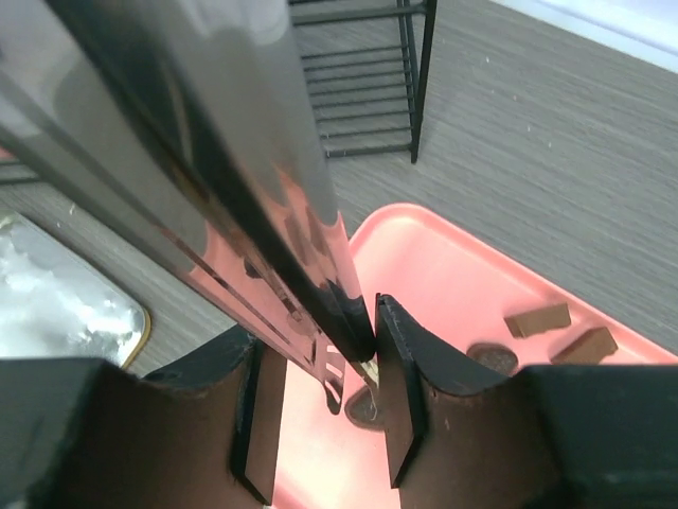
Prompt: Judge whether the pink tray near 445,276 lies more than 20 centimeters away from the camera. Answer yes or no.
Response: yes

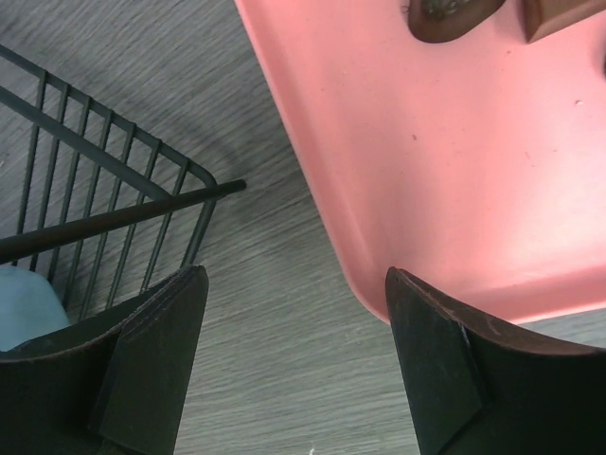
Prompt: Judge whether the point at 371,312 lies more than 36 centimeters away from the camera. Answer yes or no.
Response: no

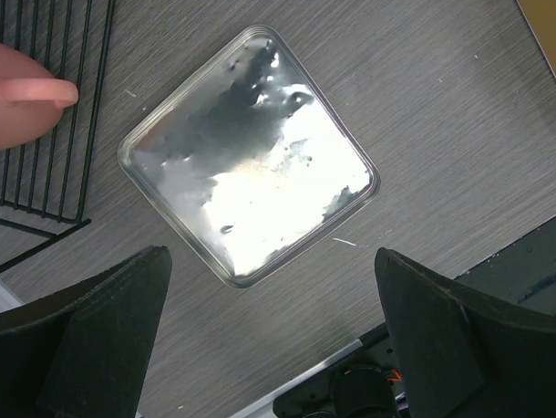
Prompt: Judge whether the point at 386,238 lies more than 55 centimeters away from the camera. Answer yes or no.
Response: no

